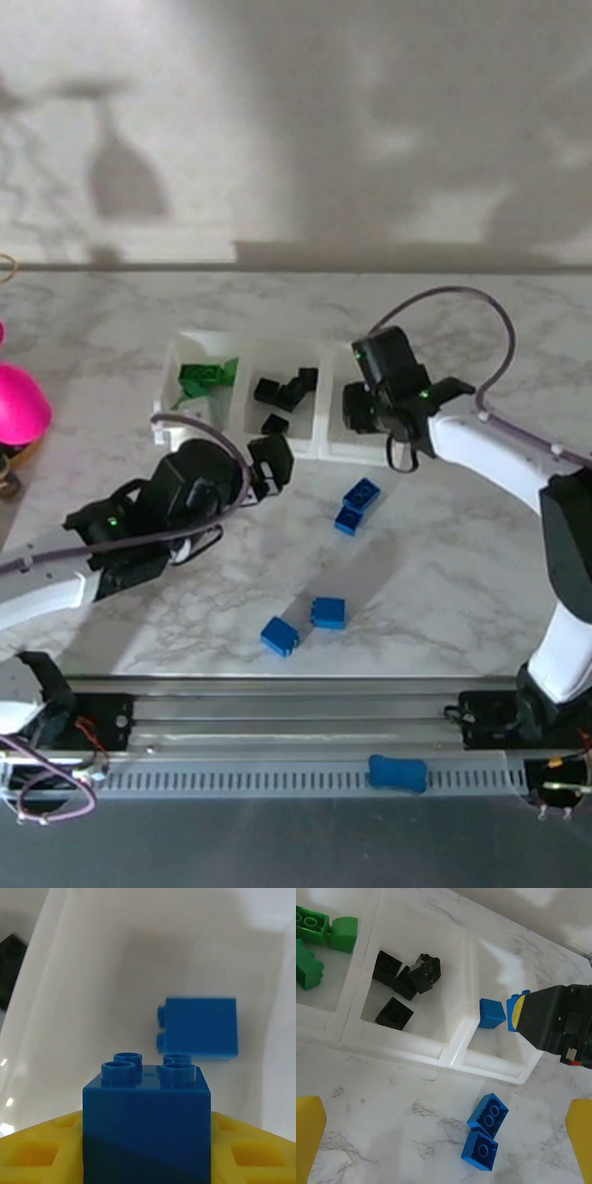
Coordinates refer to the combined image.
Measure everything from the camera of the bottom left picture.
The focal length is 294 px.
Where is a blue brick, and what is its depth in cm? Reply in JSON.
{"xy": [147, 1101], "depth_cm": 7.1}
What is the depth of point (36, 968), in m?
0.13
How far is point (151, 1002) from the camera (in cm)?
19.7
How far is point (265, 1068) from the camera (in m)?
0.18
